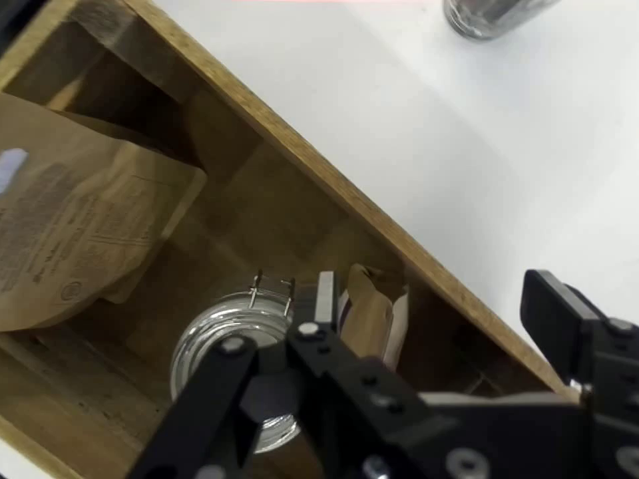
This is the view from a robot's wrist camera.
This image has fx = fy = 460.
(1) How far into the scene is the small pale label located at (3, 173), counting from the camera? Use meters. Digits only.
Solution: 0.195
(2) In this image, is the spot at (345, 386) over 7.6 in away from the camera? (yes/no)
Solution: no
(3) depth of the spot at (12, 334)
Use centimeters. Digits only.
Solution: 29.8
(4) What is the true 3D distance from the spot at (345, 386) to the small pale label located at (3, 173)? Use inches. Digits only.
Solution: 7.1
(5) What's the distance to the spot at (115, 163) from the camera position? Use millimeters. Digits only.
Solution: 253
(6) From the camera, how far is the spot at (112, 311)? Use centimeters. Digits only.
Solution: 37.4
